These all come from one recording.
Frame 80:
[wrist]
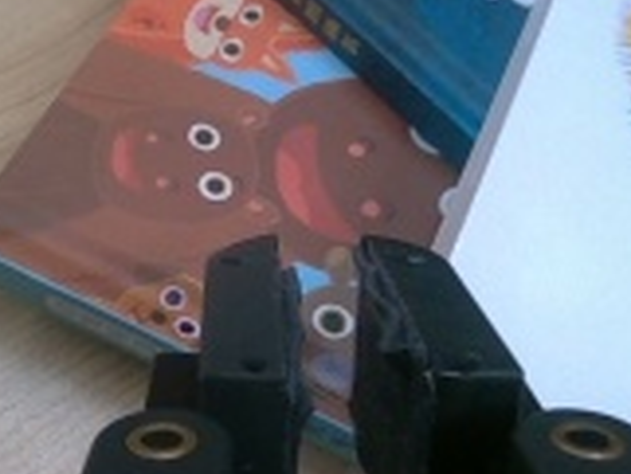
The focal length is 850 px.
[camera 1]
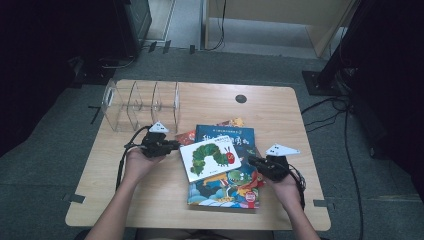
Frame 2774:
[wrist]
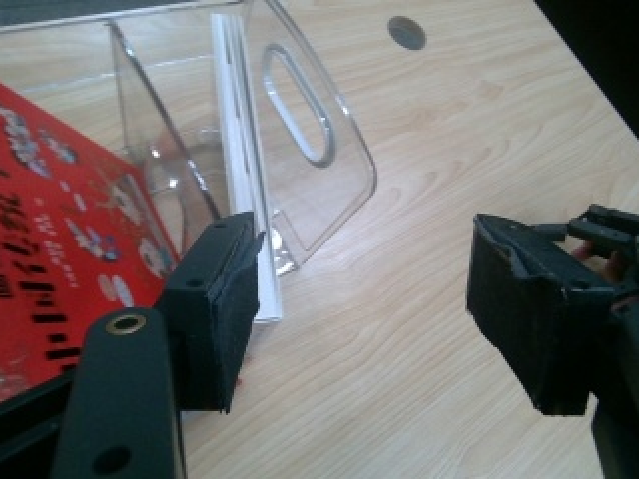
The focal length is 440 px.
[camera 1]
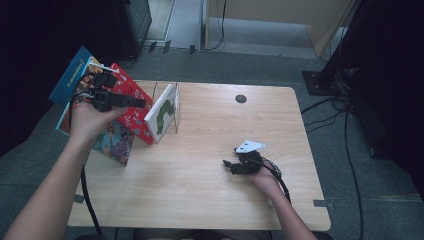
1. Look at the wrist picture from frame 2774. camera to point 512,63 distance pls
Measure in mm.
536
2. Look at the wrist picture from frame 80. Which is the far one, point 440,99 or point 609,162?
point 440,99
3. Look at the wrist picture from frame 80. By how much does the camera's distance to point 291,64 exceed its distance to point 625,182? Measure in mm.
43
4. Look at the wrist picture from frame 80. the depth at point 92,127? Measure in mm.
139
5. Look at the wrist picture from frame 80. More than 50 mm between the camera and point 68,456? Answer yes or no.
Yes.
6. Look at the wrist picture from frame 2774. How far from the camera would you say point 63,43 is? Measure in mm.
224
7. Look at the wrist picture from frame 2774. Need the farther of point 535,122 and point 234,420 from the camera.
point 535,122
